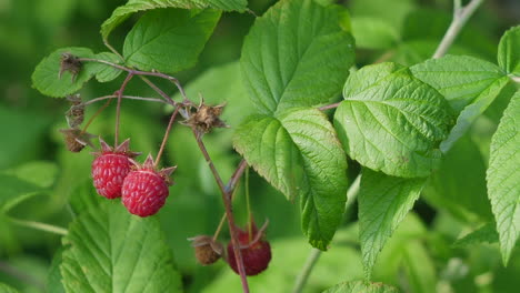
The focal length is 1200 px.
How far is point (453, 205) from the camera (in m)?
0.530
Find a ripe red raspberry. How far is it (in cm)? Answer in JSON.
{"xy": [146, 189], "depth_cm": 38.8}
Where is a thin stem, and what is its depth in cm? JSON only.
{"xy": [125, 97], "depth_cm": 38.6}
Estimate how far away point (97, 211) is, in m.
0.441
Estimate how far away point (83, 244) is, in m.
0.430
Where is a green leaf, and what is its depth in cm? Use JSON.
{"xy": [300, 165], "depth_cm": 37.9}
